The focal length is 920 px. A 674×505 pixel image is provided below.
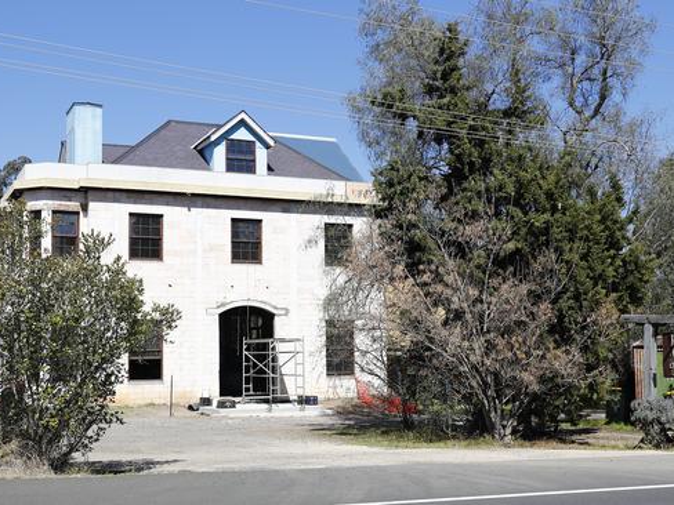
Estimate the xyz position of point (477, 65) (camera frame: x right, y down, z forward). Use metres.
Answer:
(4.09, -5.46, 27.04)

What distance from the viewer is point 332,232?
32.7 metres

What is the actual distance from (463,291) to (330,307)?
865 centimetres

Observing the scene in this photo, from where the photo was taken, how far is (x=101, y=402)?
14586 millimetres

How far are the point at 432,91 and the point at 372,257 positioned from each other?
529cm

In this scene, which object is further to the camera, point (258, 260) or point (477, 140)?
point (258, 260)

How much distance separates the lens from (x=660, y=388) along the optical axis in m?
23.4

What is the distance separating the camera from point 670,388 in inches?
916

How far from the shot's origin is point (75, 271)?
1425 centimetres

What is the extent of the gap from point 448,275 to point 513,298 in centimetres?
161

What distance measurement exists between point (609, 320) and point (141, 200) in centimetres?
1741

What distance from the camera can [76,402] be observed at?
14081mm

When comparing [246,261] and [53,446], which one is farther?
[246,261]

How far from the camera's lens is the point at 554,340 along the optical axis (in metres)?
21.5

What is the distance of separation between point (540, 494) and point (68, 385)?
7.17 meters

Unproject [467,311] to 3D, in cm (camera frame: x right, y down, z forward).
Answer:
(296, 133, 2103)

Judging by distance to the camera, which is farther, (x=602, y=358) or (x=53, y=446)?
(x=602, y=358)

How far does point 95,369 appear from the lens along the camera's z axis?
1429 cm

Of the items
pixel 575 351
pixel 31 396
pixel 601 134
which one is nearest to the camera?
pixel 31 396

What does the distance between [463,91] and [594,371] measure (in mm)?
7950

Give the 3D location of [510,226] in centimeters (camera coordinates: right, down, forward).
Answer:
(404, -60, 2163)

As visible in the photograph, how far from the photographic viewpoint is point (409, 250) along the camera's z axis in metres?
22.7

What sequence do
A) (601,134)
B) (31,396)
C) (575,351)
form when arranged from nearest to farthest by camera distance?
1. (31,396)
2. (575,351)
3. (601,134)
